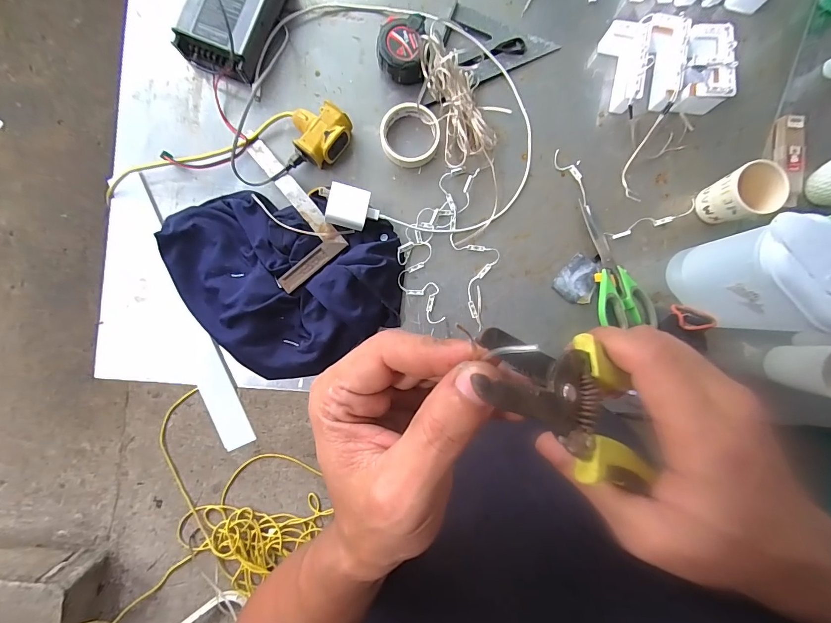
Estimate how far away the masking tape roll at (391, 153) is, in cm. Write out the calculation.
Edge pixels: (410, 102), (410, 168)
Real size ≈ 10.1 cm
Apparent size = 168 - 102 = 66 px
Focal length ≈ 370 px
Depth = focal length * real size / apparent size = 370 * 10.1 / 66 = 56.6 cm
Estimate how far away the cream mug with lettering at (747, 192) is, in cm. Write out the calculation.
Edge pixels: (693, 200), (789, 182)
Real size ≈ 14.5 cm
Apparent size = sqrt((789 - 693)^2 + (200 - 182)^2) = 98 px
Depth = focal length * real size / apparent size = 370 * 14.5 / 98 = 54.7 cm
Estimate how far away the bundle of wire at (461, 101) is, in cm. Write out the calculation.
Edge pixels: (432, 32), (465, 162)
Real size ≈ 20.3 cm
Apparent size = sqrt((465 - 432)^2 + (162 - 32)^2) = 134 px
Depth = focal length * real size / apparent size = 370 * 20.3 / 134 = 56.1 cm
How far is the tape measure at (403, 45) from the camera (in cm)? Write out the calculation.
Edge pixels: (401, 16), (401, 85)
Real size ≈ 10.4 cm
Apparent size = 85 - 16 = 69 px
Depth = focal length * real size / apparent size = 370 * 10.4 / 69 = 55.8 cm
